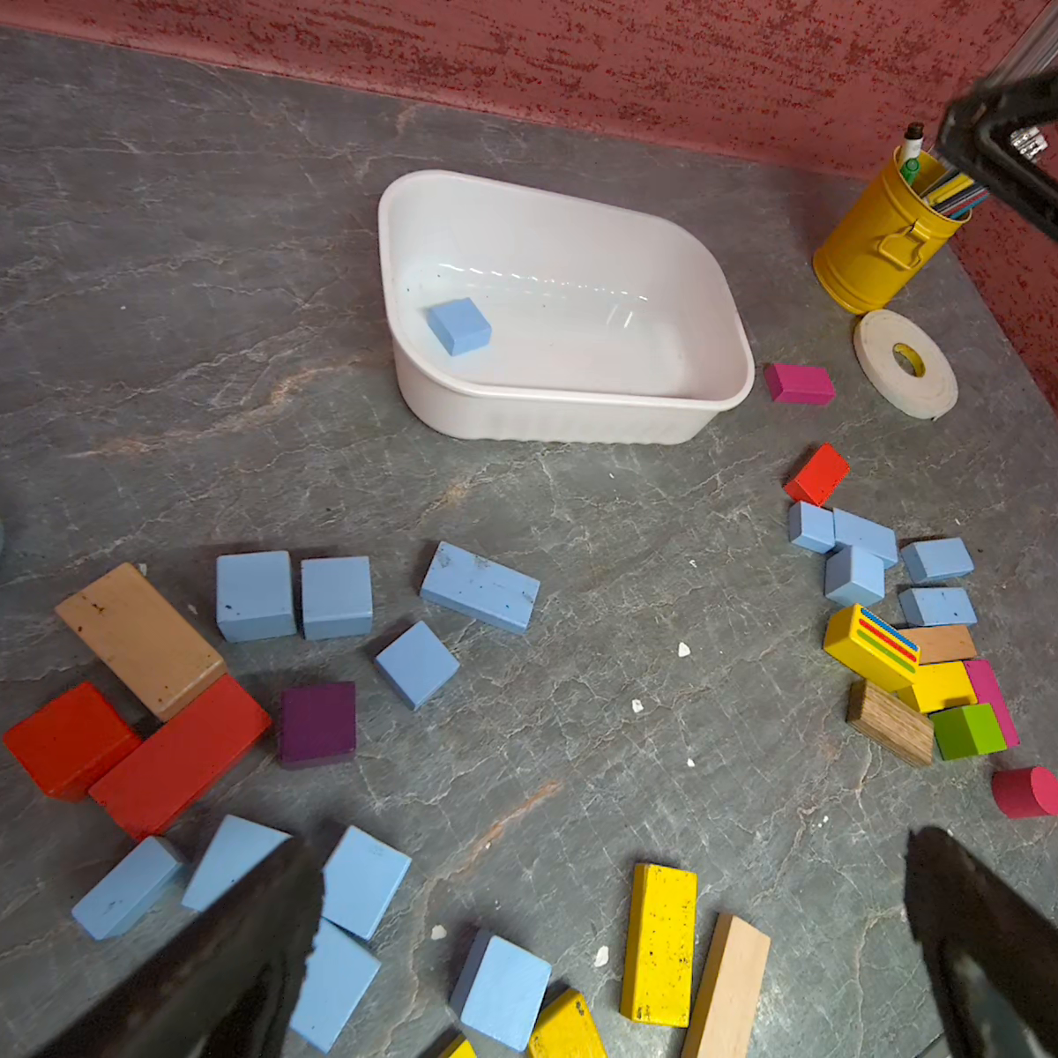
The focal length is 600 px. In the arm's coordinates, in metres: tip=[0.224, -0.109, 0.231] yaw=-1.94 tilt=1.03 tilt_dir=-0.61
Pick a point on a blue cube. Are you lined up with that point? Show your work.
Blue cube: pixel (335, 578)
Spot straight below the gripper: (434, 877)
Gap right in the picture: about -0.068 m
Gap up in the picture: about 0.116 m
Picture right, in the arm's axes = (cos(yaw), sin(yaw)) = (cos(-1.94), sin(-1.94)) = (-0.361, -0.933)
Picture up, in the arm's axes = (-sin(yaw), cos(yaw)) = (0.933, -0.361)
Move = gap right * picture right + gap up * picture up = -0.068 * (-0.361, -0.933) + 0.116 * (0.933, -0.361) = (0.133, 0.022) m
Target = tip + move = (0.224, -0.109) + (0.133, 0.022) = (0.357, -0.087) m
Length of the move = sqrt(0.133^2 + 0.022^2) = 0.135 m
Lined up (within 0.02 m)? 0.135 >= 0.02, so no
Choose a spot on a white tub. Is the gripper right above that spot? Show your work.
White tub: pixel (617, 354)
Spot straight below the gripper: (434, 877)
Gap right in the picture: about 0.088 m
Gap up in the picture: about 0.331 m
Picture right, in the arm's axes = (cos(yaw), sin(yaw)) = (cos(-1.94), sin(-1.94)) = (-0.361, -0.933)
Picture up, in the arm's axes = (-sin(yaw), cos(yaw)) = (0.933, -0.361)
Move = gap right * picture right + gap up * picture up = 0.088 * (-0.361, -0.933) + 0.331 * (0.933, -0.361) = (0.277, -0.202) m
Target = tip + move = (0.224, -0.109) + (0.277, -0.202) = (0.501, -0.311) m
Length of the move = sqrt(0.277^2 + (-0.202)^2) = 0.343 m
Lined up (within 0.02 m)? 0.343 >= 0.02, so no
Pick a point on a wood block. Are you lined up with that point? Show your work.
Wood block: pixel (118, 611)
Spot straight below the gripper: (434, 877)
Gap right in the picture: about -0.146 m
Gap up in the picture: about 0.088 m
Picture right, in the arm's axes = (cos(yaw), sin(yaw)) = (cos(-1.94), sin(-1.94)) = (-0.361, -0.933)
Picture up, in the arm's axes = (-sin(yaw), cos(yaw)) = (0.933, -0.361)
Move = gap right * picture right + gap up * picture up = -0.146 * (-0.361, -0.933) + 0.088 * (0.933, -0.361) = (0.135, 0.104) m
Target = tip + move = (0.224, -0.109) + (0.135, 0.104) = (0.359, -0.005) m
Length of the move = sqrt(0.135^2 + 0.104^2) = 0.170 m
Lined up (within 0.02 m)? 0.170 >= 0.02, so no
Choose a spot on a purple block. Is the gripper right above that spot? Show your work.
Purple block: pixel (317, 711)
Spot straight below the gripper: (434, 877)
Gap right in the picture: about -0.062 m
Gap up in the picture: about 0.058 m
Picture right, in the arm's axes = (cos(yaw), sin(yaw)) = (cos(-1.94), sin(-1.94)) = (-0.361, -0.933)
Picture up, in the arm's axes = (-sin(yaw), cos(yaw)) = (0.933, -0.361)
Move = gap right * picture right + gap up * picture up = -0.062 * (-0.361, -0.933) + 0.058 * (0.933, -0.361) = (0.076, 0.037) m
Target = tip + move = (0.224, -0.109) + (0.076, 0.037) = (0.300, -0.072) m
Length of the move = sqrt(0.076^2 + 0.037^2) = 0.085 m
Lined up (within 0.02 m)? 0.085 >= 0.02, so no
